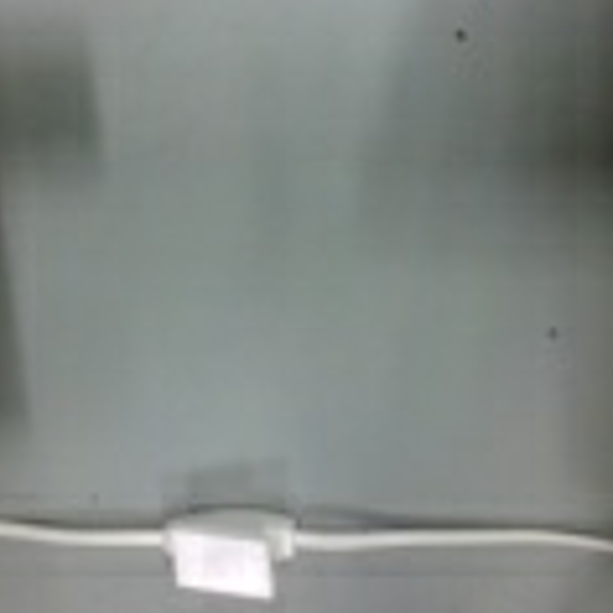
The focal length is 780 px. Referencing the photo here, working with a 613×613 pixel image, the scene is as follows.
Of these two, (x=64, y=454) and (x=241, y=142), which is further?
(x=64, y=454)

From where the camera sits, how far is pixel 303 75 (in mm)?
295

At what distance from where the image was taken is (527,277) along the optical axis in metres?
0.32

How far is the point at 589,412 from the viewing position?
33.6 centimetres

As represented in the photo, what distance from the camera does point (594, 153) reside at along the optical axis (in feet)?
0.98

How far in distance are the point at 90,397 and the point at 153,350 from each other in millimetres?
36

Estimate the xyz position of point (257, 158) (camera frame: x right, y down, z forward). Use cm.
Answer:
(-1.9, -5.7, 30.6)

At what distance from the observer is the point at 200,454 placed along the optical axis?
350 millimetres

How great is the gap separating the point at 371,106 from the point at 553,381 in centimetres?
13.8

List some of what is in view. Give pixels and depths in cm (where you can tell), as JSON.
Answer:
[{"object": "thin white cord", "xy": [449, 542]}, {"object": "white inline switch", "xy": [225, 553], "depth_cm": 33.7}]

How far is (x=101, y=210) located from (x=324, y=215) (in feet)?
0.29

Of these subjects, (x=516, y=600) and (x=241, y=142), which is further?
(x=516, y=600)

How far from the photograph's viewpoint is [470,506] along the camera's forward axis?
35.3 centimetres

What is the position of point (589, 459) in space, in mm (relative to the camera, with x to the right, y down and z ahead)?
(125, 68, 344)

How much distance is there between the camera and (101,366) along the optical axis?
338 millimetres

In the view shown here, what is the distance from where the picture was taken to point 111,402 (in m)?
0.34

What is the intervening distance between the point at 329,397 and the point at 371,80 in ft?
0.43
